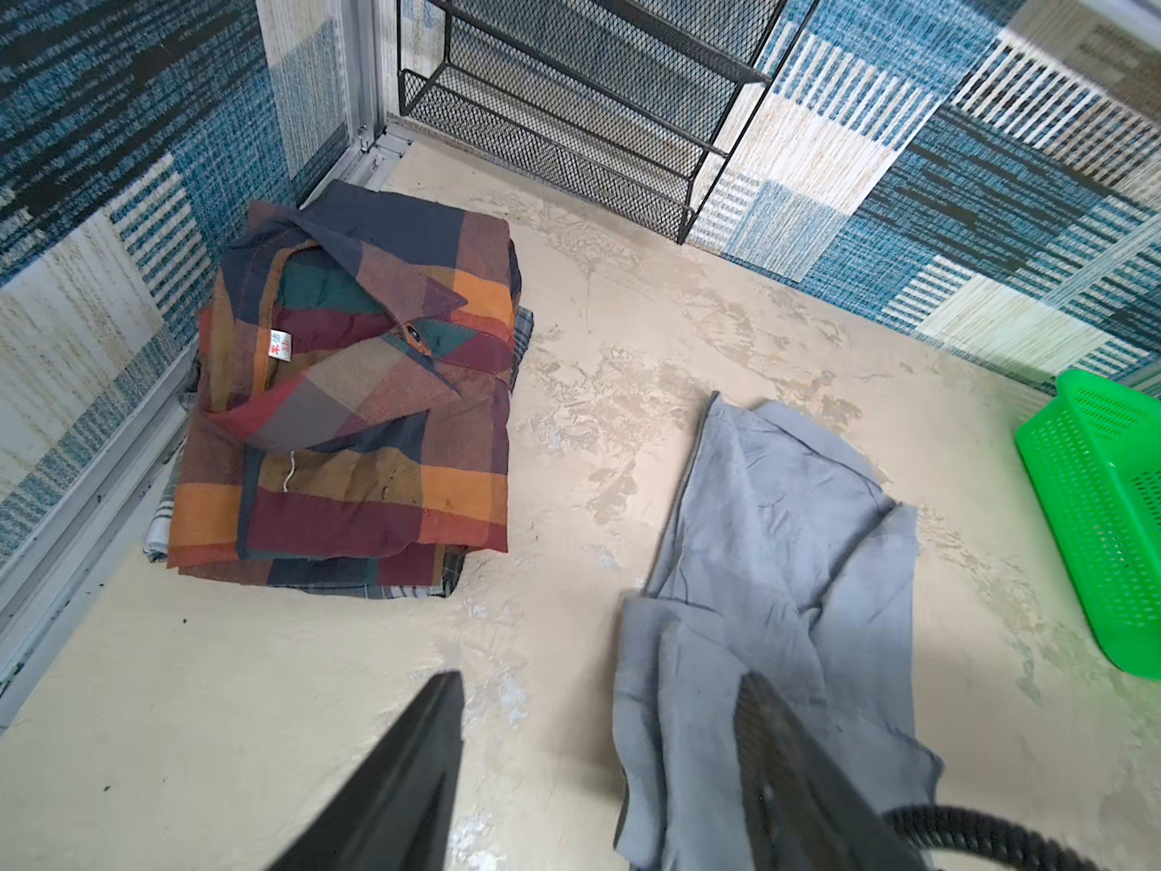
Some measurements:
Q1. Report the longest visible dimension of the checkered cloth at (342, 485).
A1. roughly 11 inches

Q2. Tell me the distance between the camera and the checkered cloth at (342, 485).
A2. roughly 12 inches

